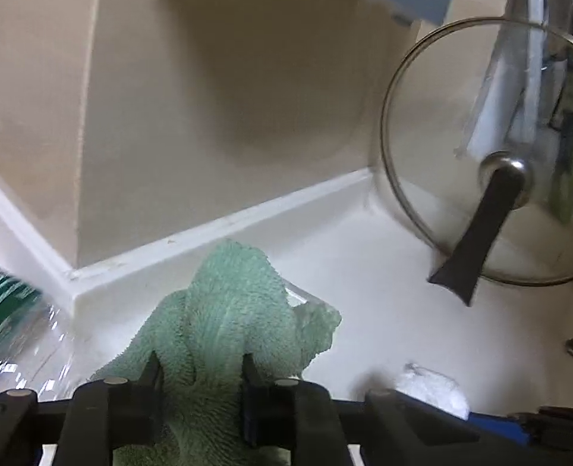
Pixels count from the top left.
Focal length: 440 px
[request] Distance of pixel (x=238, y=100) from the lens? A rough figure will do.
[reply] 30 cm
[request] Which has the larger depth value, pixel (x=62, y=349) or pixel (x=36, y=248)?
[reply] Pixel (x=36, y=248)
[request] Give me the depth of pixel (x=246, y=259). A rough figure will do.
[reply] 15 cm
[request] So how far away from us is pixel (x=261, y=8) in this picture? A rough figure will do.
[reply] 27 cm
